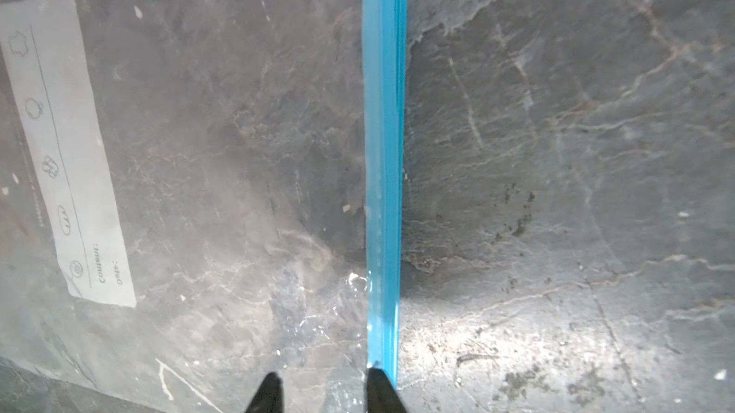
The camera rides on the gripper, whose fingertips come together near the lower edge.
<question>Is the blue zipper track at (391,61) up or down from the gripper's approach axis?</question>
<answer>Move up.</answer>
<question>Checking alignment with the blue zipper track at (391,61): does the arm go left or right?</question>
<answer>Right, that's it.</answer>
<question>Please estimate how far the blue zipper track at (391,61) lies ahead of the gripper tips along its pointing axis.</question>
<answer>Still 1.7 inches.</answer>
